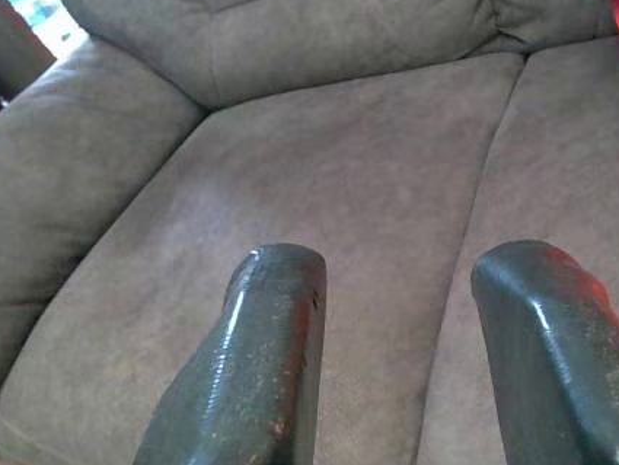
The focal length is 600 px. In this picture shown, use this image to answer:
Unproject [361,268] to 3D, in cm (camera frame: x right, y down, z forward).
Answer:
(4.4, 3.0, 49.5)

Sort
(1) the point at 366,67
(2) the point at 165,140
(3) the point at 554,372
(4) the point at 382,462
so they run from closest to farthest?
(3) the point at 554,372 < (4) the point at 382,462 < (1) the point at 366,67 < (2) the point at 165,140

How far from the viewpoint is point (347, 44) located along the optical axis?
2.384 feet

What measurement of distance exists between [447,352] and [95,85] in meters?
0.694

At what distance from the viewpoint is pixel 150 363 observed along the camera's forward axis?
0.553 meters

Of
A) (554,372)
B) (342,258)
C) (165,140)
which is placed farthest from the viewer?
(165,140)

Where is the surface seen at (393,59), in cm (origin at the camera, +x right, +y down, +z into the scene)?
(10.2, -21.1, 71.1)

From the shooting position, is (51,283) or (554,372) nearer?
(554,372)

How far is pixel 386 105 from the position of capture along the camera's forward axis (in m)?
0.662

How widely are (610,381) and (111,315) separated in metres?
0.615

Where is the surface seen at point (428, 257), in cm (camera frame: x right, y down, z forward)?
(9.7, 2.0, 47.7)

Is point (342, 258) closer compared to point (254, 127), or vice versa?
point (342, 258)

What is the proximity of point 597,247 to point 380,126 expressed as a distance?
29.9 centimetres

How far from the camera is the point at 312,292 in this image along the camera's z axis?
0.086 meters

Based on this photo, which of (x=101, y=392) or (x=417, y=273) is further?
(x=101, y=392)

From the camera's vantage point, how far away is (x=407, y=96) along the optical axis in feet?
2.161

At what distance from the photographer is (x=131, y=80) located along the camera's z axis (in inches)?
35.30

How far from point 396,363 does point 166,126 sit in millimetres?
585

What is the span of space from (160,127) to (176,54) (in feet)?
0.352

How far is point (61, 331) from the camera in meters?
0.661

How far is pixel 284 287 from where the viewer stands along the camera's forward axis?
0.265ft

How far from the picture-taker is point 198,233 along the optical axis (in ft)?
2.083

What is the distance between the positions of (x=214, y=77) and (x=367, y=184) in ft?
1.288
